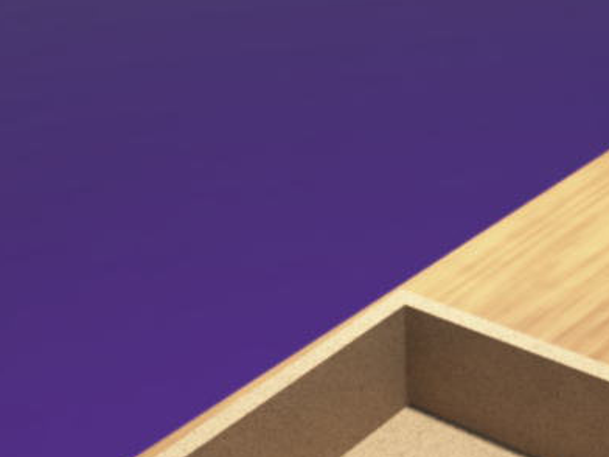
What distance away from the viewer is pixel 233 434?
0.776m

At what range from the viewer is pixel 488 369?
32.92 inches

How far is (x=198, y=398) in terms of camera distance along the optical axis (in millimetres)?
2593

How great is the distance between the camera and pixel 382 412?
34.51 inches

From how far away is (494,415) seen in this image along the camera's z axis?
849mm

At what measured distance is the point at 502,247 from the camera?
1.064 meters

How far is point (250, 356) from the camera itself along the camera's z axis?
8.847 ft

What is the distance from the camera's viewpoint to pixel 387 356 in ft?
2.836
